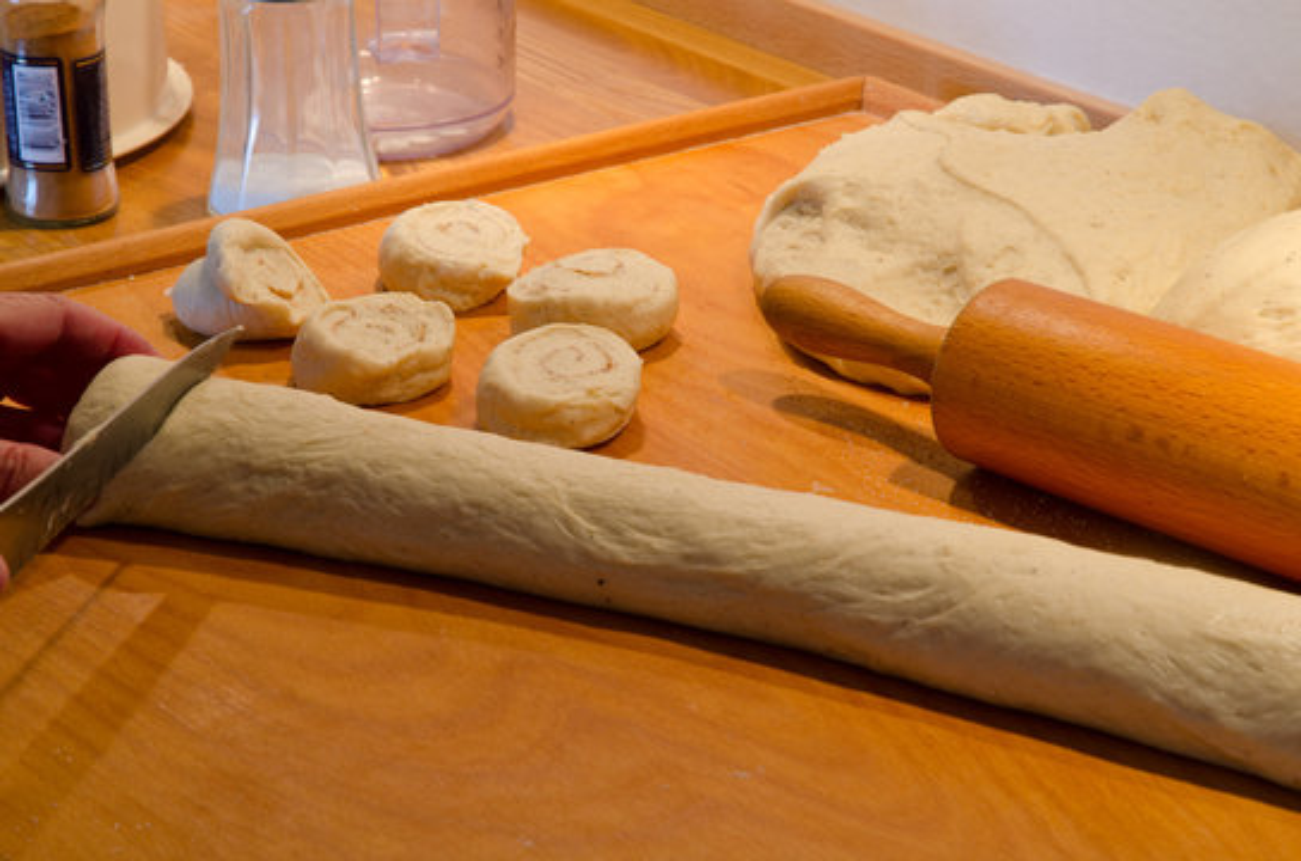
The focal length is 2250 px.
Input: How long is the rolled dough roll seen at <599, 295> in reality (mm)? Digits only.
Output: 60
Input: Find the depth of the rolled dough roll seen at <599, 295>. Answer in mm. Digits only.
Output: 802
